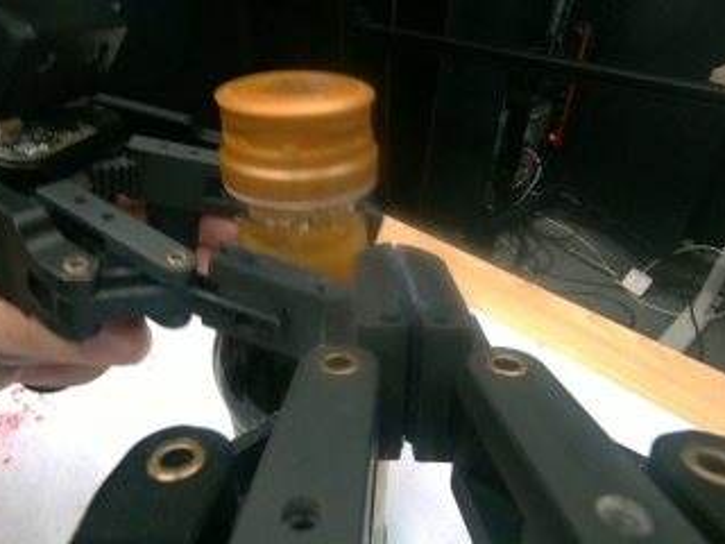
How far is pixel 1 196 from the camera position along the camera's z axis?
4.86 inches

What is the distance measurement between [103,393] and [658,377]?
0.423 m

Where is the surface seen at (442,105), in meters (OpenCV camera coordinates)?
(0.249, -0.518, 1.533)

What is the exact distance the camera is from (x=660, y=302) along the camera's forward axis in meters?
1.578

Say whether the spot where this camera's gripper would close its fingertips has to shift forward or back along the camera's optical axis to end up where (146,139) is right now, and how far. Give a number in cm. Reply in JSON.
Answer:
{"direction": "forward", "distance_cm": 6.1}

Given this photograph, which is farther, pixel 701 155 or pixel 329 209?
pixel 701 155

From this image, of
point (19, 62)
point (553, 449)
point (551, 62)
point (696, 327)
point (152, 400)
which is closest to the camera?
point (553, 449)

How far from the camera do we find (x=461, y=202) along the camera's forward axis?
1.688 metres

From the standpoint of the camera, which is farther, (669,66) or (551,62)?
(669,66)

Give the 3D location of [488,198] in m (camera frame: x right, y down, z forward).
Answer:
(0.438, -0.258, 1.730)

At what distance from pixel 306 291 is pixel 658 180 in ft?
5.851

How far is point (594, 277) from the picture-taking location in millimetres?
1684

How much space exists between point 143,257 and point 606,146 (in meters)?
1.936

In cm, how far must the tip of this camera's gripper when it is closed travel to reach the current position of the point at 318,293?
2.6

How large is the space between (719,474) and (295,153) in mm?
105

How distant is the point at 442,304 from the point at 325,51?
1.343 metres

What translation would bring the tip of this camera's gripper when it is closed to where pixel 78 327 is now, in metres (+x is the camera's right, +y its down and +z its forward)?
(-0.077, 0.007, 0.007)

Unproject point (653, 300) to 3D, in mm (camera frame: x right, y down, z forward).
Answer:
(936, 91, 1592)

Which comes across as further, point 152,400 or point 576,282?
point 576,282

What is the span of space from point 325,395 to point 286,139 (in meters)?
0.079

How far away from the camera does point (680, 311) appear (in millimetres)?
1542

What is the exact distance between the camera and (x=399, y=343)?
81 mm

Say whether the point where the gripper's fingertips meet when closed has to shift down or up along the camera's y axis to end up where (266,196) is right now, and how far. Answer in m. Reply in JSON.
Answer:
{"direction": "up", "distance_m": 0.027}

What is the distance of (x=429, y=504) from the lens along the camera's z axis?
286 mm

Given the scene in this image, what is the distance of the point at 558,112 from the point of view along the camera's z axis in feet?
5.942

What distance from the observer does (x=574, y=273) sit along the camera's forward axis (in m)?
1.705

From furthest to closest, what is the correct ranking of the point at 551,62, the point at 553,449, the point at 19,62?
the point at 551,62 > the point at 19,62 > the point at 553,449
